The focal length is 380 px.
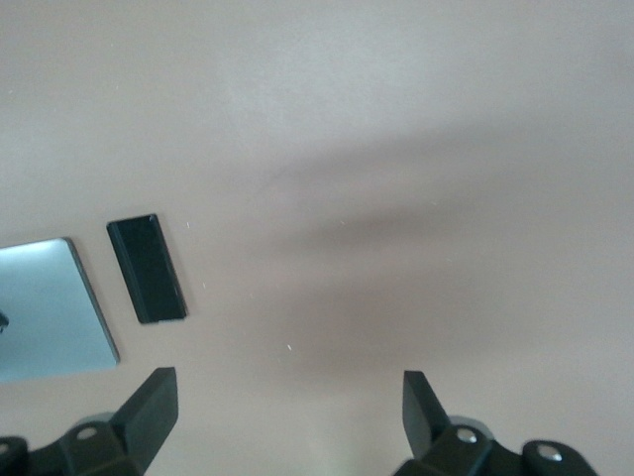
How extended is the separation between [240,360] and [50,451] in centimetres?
49.1

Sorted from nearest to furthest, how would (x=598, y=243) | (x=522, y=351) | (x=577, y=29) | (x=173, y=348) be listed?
(x=577, y=29) → (x=598, y=243) → (x=522, y=351) → (x=173, y=348)

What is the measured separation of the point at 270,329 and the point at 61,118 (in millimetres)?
392

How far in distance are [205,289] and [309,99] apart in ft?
0.967

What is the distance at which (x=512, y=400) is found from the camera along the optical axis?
22.32 inches

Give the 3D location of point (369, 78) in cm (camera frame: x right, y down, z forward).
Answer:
(5.9, -18.7, 44.6)

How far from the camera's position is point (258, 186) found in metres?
0.495

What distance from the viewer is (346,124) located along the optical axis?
1.519 ft

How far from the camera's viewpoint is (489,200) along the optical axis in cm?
48.0

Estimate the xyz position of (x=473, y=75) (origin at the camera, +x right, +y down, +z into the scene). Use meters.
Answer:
(0.176, -0.188, 0.437)

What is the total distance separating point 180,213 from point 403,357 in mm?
374

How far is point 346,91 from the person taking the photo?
45.2 centimetres

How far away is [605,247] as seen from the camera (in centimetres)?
48.7

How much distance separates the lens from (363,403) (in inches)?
23.11

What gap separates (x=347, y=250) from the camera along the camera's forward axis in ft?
1.681

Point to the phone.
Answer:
(148, 268)

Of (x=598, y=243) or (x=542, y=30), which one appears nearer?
(x=542, y=30)

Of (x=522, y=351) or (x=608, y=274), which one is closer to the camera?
(x=608, y=274)
